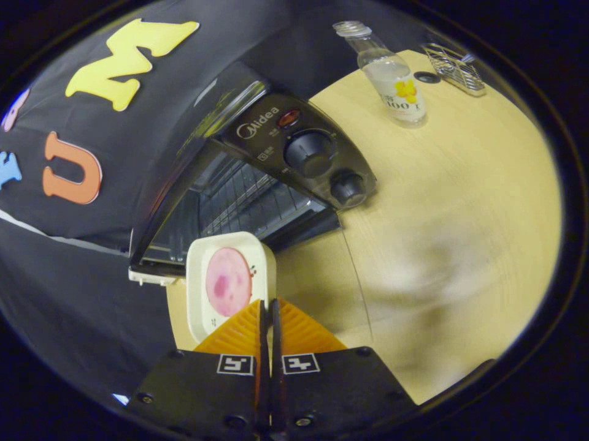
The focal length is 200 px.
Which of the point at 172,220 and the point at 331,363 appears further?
the point at 172,220

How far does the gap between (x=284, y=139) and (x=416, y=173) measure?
0.612ft

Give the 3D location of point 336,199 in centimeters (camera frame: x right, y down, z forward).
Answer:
(4.3, -2.4, 19.6)

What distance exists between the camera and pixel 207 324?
6.65 inches

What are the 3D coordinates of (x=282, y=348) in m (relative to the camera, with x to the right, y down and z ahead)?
(-0.003, 0.073, 0.079)

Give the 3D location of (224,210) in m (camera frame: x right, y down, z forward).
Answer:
(-0.133, -0.022, 0.358)

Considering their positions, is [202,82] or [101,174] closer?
[202,82]

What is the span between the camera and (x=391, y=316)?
180 mm

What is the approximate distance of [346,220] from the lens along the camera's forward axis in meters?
0.256

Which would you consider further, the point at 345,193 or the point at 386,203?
the point at 386,203

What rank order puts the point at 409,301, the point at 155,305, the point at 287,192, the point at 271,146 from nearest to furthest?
the point at 271,146 < the point at 409,301 < the point at 287,192 < the point at 155,305

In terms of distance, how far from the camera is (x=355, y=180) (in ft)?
0.582

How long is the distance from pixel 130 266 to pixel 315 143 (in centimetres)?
31.5

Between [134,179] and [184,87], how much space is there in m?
0.364

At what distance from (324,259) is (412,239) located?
12.0 cm

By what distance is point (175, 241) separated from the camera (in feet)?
0.987

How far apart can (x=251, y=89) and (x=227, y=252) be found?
0.160 m

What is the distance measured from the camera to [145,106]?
11.22 inches

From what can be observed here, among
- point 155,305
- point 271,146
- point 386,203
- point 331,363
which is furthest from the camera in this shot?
point 155,305

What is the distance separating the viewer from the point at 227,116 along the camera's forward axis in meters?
0.096

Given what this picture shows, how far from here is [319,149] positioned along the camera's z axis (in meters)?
0.123

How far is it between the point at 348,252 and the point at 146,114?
543 millimetres

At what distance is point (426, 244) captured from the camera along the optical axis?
0.184 metres
